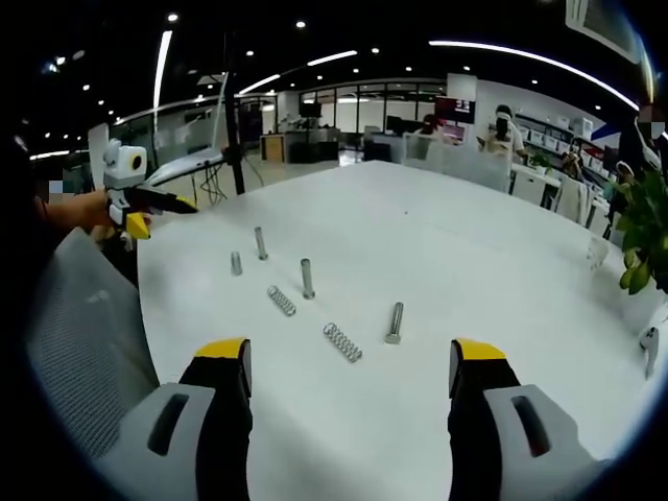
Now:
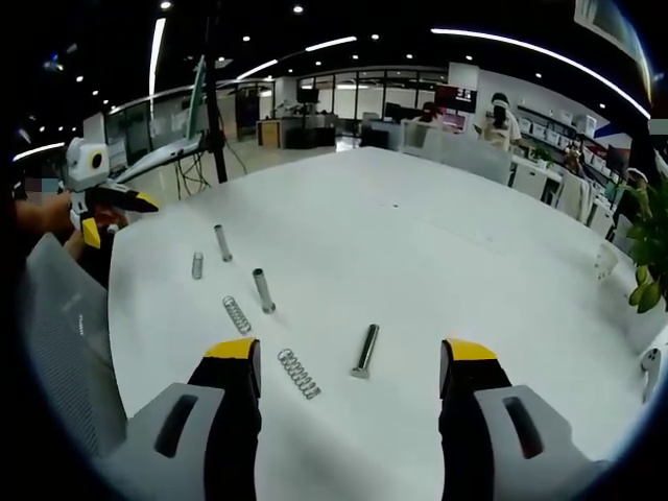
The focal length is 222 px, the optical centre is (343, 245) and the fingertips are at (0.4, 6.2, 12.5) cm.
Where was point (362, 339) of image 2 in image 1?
[391, 314]
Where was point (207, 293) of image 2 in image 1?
[249, 286]
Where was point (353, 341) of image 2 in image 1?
[383, 316]
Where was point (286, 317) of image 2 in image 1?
[325, 301]
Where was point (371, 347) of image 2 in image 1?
[398, 319]
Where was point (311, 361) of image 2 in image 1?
[351, 332]
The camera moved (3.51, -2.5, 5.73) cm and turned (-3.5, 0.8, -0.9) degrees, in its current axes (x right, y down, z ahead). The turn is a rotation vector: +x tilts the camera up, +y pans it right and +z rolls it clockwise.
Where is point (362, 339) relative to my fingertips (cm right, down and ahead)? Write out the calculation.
In image 1: (391, 314)
Lens distortion: too large to triangulate
Estimated depth ≈ 21.1 cm
Right of the camera ≈ 2.0 cm
Down from the camera ≈ 9.6 cm
From the fingertips = (right, down, depth) - fingertips = (2.0, 9.6, 21.1) - (0.4, 6.2, 12.5) = (1.6, 3.4, 8.6) cm
Between the fingers? no
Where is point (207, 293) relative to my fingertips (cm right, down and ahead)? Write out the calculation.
In image 1: (249, 286)
Lens distortion: too large to triangulate
Estimated depth ≈ 24.9 cm
Right of the camera ≈ -18.0 cm
Down from the camera ≈ 6.4 cm
From the fingertips = (right, down, depth) - fingertips = (-18.0, 6.4, 24.9) - (0.4, 6.2, 12.5) = (-18.4, 0.2, 12.4) cm
Between the fingers? no
